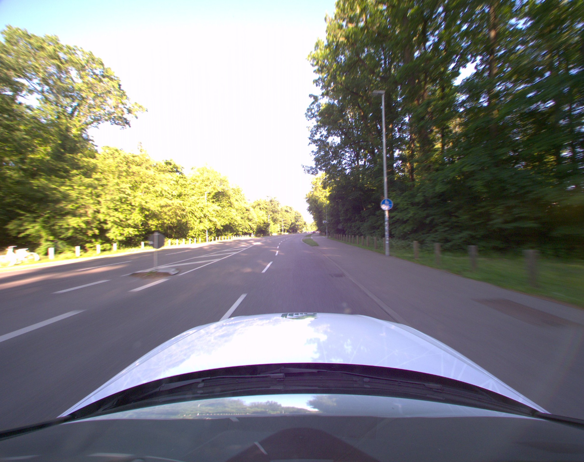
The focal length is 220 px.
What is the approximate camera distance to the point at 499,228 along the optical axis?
1011 cm

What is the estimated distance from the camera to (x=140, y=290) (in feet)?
19.0

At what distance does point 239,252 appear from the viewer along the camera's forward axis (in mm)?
16204

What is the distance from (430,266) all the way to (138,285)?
964cm

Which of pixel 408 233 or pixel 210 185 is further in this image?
pixel 210 185

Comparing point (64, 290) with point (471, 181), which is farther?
point (471, 181)

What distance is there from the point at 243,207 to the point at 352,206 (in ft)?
127

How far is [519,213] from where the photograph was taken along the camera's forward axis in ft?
27.3

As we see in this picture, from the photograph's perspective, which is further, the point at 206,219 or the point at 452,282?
the point at 206,219

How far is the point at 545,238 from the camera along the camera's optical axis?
8765 millimetres

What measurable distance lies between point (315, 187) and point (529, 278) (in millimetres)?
60736

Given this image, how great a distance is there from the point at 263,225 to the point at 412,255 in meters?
66.5

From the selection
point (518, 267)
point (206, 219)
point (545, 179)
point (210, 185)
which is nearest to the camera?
point (518, 267)

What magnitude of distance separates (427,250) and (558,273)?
510cm

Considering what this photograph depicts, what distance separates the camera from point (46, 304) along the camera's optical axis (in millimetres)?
4717

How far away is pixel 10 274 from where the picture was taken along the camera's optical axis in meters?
8.53

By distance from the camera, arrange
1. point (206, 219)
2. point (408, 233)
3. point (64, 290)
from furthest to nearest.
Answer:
point (206, 219), point (408, 233), point (64, 290)

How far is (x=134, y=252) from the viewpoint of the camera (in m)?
17.9

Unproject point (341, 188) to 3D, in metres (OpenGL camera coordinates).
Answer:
(5.15, 4.69, -24.95)

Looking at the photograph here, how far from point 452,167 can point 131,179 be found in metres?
27.8

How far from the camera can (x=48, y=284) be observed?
21.7 feet

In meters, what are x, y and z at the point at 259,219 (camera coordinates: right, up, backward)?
(-12.29, 3.43, -73.39)

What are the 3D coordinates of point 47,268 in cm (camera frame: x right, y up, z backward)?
(-1136, -174, -1000)
